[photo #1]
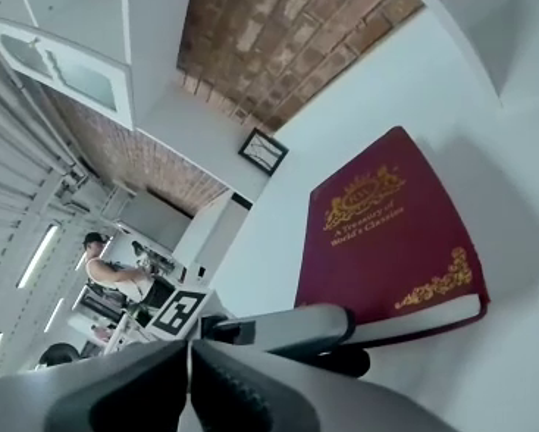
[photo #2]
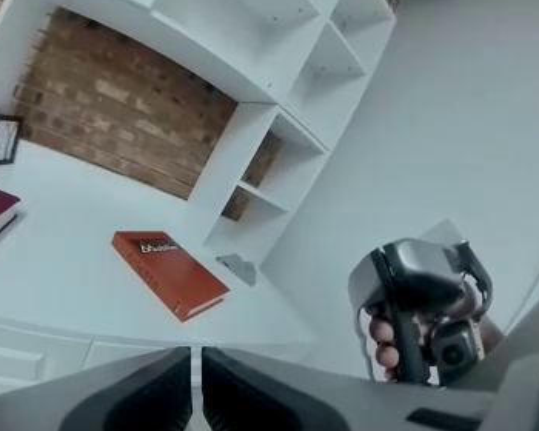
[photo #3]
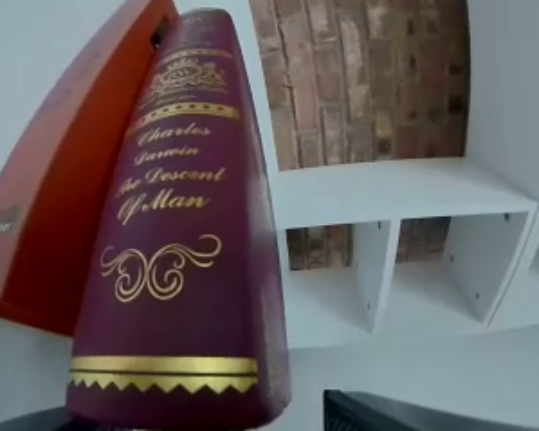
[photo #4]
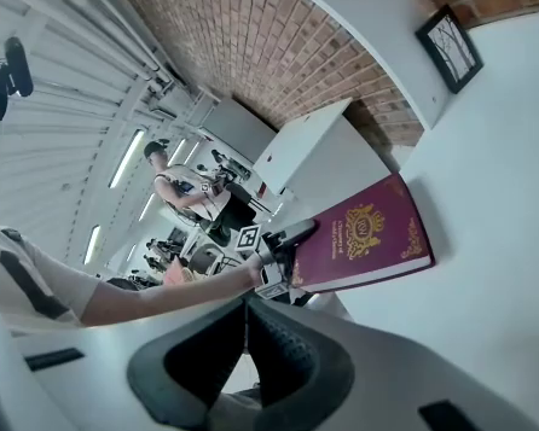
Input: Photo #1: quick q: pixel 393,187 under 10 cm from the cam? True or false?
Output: false
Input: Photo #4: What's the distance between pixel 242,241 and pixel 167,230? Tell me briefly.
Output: The distance is about 386.1 cm.
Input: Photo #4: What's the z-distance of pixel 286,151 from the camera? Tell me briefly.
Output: Roughly 118.7 cm.
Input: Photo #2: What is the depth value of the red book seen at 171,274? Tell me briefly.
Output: The red book seen at 171,274 sits about 43.3 cm away.
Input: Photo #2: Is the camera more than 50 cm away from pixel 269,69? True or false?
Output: true
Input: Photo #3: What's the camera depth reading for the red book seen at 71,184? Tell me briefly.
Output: Around 8.1 cm.
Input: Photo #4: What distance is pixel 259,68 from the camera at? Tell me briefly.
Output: About 106.1 cm.
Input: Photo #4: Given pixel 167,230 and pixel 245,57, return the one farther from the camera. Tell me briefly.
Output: Pixel 167,230 is more distant.
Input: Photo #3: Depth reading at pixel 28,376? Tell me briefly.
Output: Depth: 7.5 cm.
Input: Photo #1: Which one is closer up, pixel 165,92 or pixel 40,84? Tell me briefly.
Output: It looks like pixel 165,92 is nearer.
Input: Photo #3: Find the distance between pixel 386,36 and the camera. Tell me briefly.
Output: Close to 53.1 cm.
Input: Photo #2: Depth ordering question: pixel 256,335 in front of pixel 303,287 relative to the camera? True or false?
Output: true
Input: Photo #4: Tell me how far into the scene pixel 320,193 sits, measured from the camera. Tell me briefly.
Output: 90.6 cm, roughly.
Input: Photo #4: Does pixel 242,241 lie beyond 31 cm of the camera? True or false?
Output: true
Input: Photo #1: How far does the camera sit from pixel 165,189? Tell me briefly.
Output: I'd estimate 223.3 cm.
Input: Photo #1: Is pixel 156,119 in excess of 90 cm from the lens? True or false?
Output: false
